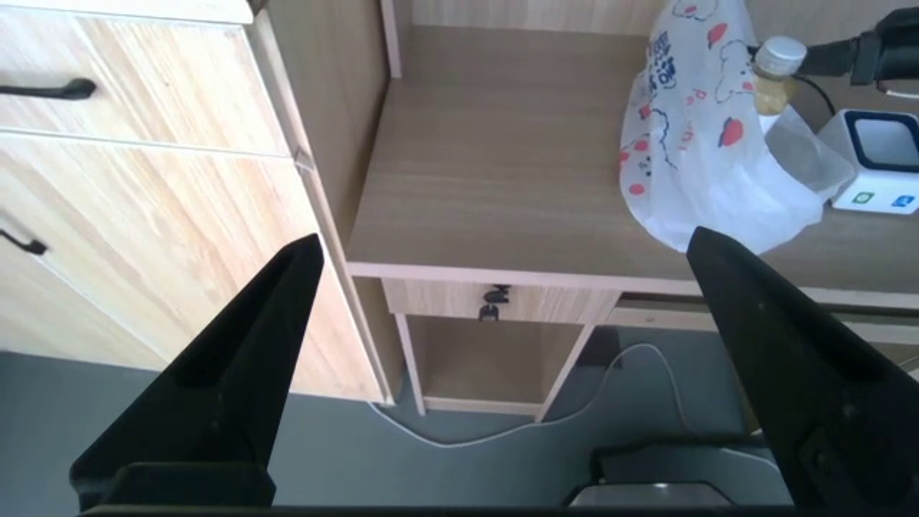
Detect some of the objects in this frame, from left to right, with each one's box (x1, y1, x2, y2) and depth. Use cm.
1. wooden drawer cabinet: [0, 9, 290, 155], 39.6 cm
2. wooden drawer cabinet: [0, 134, 386, 401], 60.8 cm
3. wooden drawer cabinet: [383, 279, 620, 325], 60.1 cm
4. white plastic bag: [620, 0, 824, 253], 49.8 cm
5. plastic bottle: [754, 36, 807, 134], 45.4 cm
6. white electronic device: [818, 109, 919, 214], 55.1 cm

